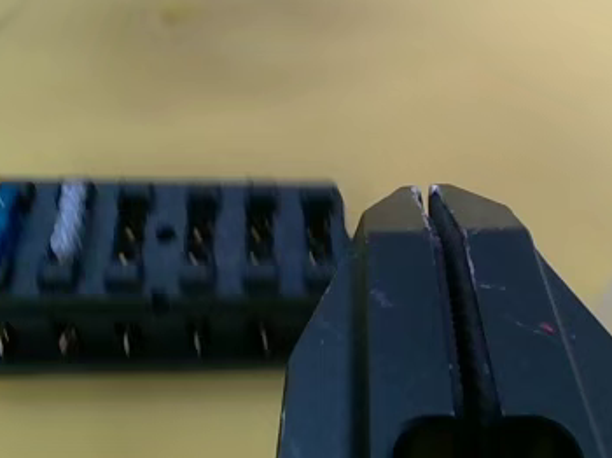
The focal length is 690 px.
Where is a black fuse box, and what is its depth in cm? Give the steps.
Location: (184, 275)
Edge pixels: (150, 182), (150, 369)
Size in pixels = 369 - 182 = 187 px
True size ~ 4.8 cm
Depth = focal length * true size / size in pixels = 690 * 4.8 / 187 = 17.7 cm
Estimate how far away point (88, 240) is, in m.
0.171
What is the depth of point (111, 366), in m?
0.172
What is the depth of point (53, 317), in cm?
16.2
